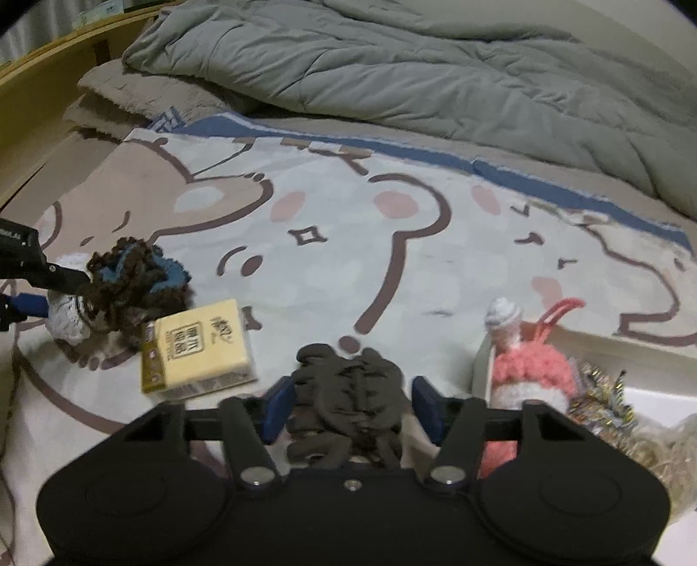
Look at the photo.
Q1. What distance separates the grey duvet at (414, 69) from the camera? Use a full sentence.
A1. The estimated depth of the grey duvet at (414, 69) from the camera is 45 centimeters.

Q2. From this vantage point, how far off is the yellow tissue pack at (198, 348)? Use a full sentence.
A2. The distance from the camera to the yellow tissue pack at (198, 348) is 18 centimeters.

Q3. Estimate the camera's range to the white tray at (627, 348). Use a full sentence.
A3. The camera sees the white tray at (627, 348) at a depth of 16 centimeters.

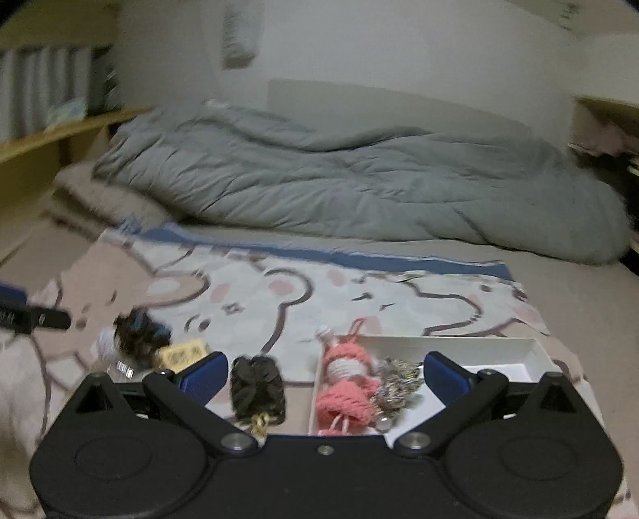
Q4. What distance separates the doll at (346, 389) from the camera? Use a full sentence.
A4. The estimated depth of the doll at (346, 389) from the camera is 30 centimeters.

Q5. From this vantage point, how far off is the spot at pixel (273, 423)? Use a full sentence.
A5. The distance from the camera to the spot at pixel (273, 423) is 29 centimeters.

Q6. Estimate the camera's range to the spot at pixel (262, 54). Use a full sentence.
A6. The camera sees the spot at pixel (262, 54) at a depth of 102 centimeters.

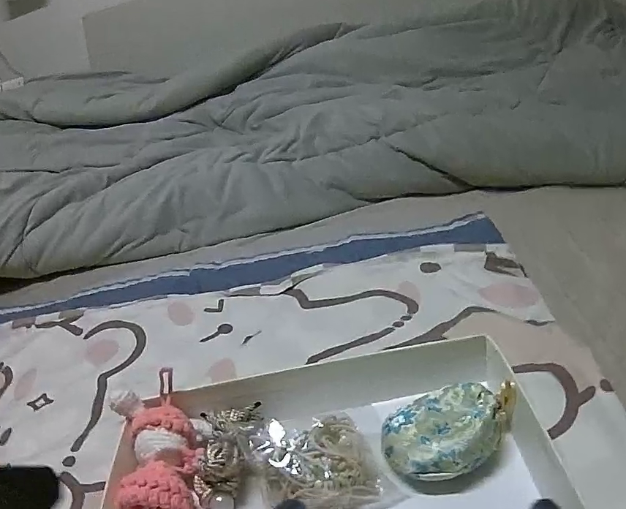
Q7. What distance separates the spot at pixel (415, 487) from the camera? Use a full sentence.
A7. The estimated depth of the spot at pixel (415, 487) from the camera is 36 centimeters.

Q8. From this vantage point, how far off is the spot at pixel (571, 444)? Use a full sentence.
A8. The distance from the camera to the spot at pixel (571, 444) is 35 centimeters.

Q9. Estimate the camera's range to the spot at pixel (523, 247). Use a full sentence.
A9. The camera sees the spot at pixel (523, 247) at a depth of 66 centimeters.

